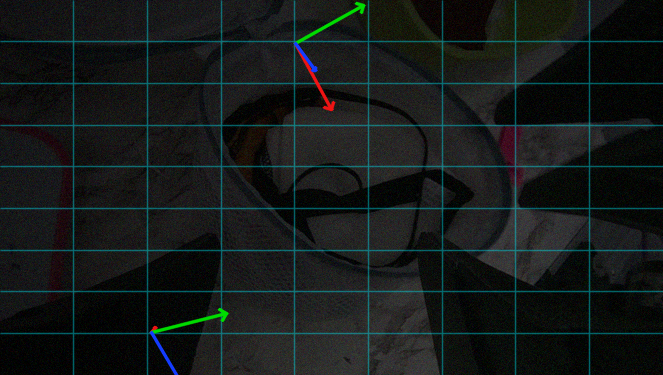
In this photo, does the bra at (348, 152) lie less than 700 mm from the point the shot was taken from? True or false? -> true
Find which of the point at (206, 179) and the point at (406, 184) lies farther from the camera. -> point at (406, 184)
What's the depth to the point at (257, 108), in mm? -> 241
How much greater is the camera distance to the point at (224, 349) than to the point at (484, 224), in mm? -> 52
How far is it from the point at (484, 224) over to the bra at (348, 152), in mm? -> 100
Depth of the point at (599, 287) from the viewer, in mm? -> 407
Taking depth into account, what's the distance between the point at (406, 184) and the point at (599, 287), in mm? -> 300
